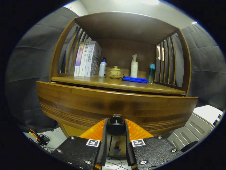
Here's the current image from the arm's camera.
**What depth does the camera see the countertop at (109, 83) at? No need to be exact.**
The range from the camera to the countertop at (109, 83) is 25 cm.

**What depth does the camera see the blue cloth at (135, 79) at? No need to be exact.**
The range from the camera to the blue cloth at (135, 79) is 40 cm.

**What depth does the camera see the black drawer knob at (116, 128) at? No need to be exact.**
The range from the camera to the black drawer knob at (116, 128) is 11 cm.

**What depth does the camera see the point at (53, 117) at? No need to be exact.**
The range from the camera to the point at (53, 117) is 16 cm.

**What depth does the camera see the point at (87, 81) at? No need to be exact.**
The range from the camera to the point at (87, 81) is 24 cm.

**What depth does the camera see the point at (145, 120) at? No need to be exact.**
The range from the camera to the point at (145, 120) is 15 cm.

